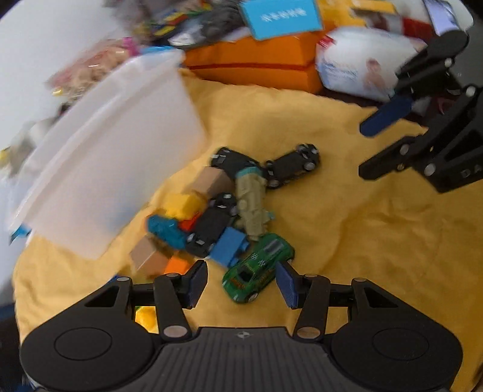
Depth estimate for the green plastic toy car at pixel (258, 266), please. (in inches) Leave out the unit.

6.4

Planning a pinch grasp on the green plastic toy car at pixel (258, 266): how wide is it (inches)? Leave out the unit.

1.1

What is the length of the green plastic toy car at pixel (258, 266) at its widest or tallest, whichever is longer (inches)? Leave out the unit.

2.4

